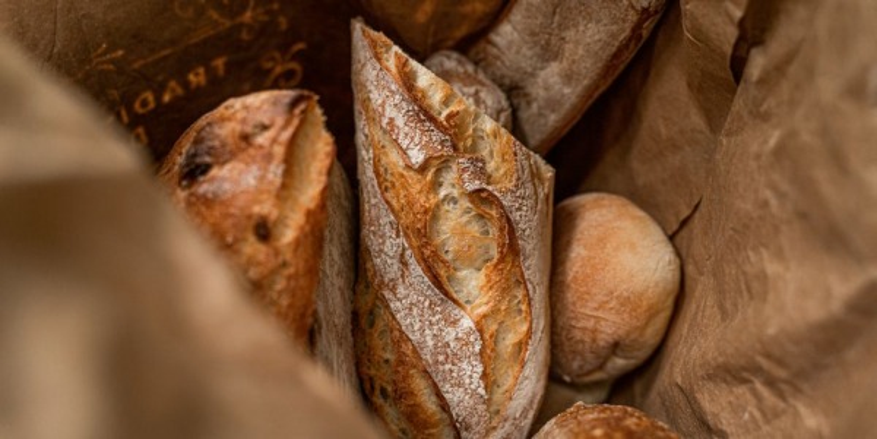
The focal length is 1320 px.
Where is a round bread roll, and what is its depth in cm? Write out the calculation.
Pixel: (608, 287)
Endpoints: (601, 379), (614, 195)
Size in the image = √((614 - 601)² + (379 - 195)²) = 184 px
True size ≈ 9.0 cm
Depth = focal length × true size / size in the image = 1320 × 9.0 / 184 = 64.6 cm
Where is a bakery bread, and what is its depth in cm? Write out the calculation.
Pixel: (276, 211)
Endpoints: (227, 103), (352, 387)
Size in the image = √((352 - 227)² + (387 - 103)²) = 310 px
True size ≈ 12.0 cm
Depth = focal length × true size / size in the image = 1320 × 12.0 / 310 = 51.1 cm
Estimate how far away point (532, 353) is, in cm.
61.3
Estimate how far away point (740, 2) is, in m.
0.54
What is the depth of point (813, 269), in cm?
52.1
